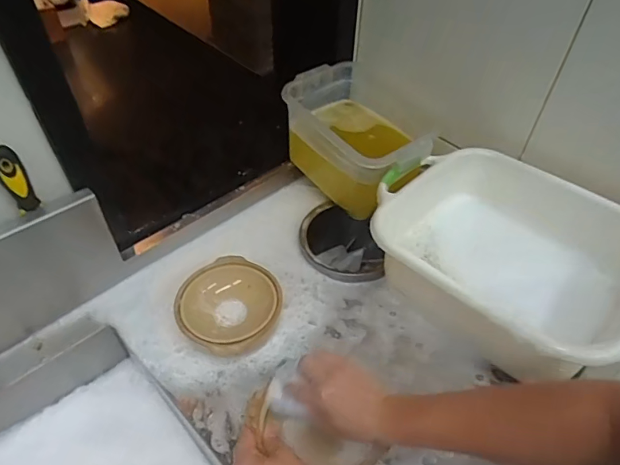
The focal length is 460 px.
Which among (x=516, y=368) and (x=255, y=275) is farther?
(x=255, y=275)

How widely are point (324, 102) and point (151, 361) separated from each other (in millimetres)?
585

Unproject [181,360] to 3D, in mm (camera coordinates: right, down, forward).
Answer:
(-195, 195, 689)

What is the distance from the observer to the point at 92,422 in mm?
712

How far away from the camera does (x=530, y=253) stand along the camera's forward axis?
759mm

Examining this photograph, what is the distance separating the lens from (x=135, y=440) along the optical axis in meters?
0.697

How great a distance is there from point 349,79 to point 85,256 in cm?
58.2

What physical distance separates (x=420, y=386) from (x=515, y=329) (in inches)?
6.95

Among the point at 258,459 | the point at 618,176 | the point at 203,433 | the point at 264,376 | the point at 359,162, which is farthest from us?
the point at 618,176

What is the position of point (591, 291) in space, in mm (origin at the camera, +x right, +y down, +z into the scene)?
(456, 96, 734)

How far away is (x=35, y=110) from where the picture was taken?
0.594 meters

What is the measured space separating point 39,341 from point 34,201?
0.227 metres

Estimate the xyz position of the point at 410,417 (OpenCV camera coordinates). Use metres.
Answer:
(0.113, 0.207, 0.500)

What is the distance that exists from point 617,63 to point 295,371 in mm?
702

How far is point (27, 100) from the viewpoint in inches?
22.89

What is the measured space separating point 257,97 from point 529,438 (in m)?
0.774

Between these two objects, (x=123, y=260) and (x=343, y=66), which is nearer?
(x=123, y=260)

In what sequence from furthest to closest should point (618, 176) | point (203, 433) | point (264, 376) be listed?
point (618, 176) → point (264, 376) → point (203, 433)

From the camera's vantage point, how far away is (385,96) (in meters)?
0.919

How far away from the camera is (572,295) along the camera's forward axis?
0.740 m

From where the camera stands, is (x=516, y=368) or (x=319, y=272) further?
(x=319, y=272)

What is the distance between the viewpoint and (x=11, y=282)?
0.711 metres

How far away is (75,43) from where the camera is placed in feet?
4.099
